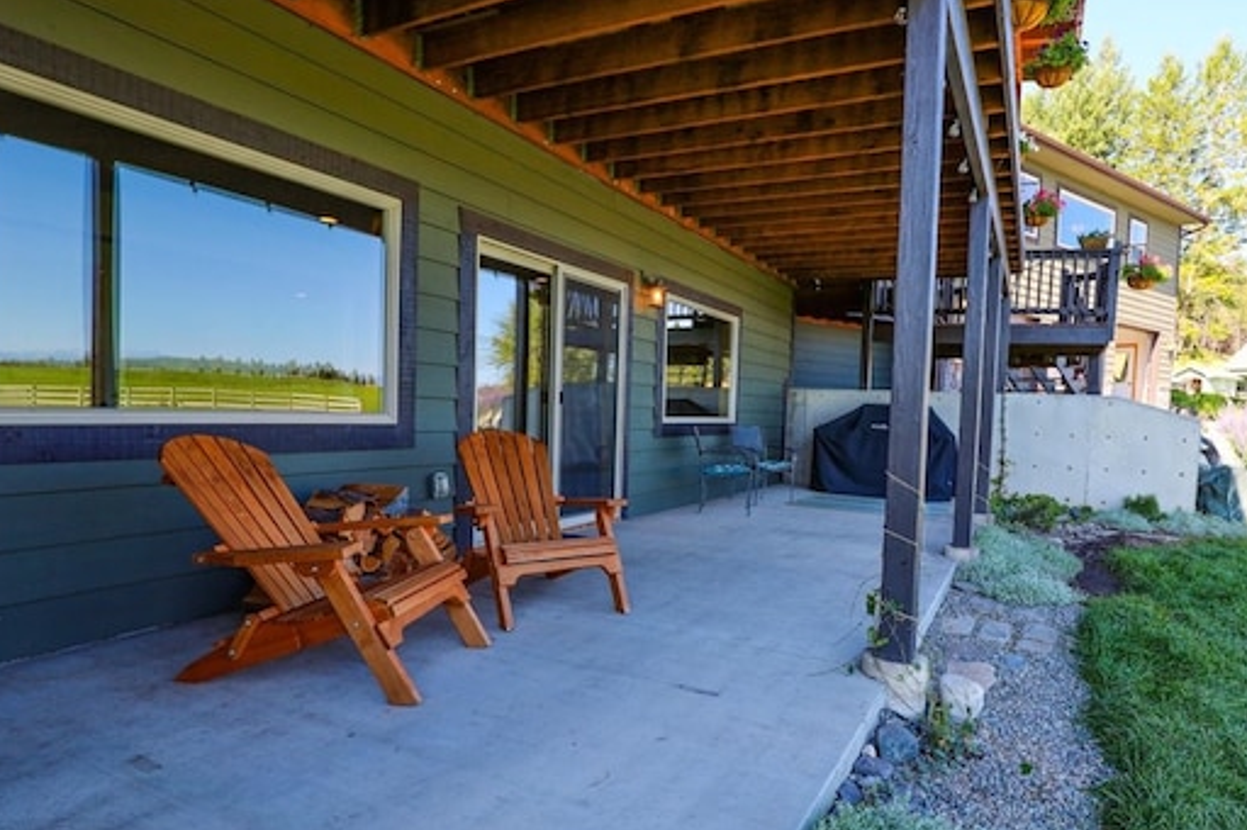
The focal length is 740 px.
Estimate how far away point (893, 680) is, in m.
2.541
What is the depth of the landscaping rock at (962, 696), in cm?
259.0
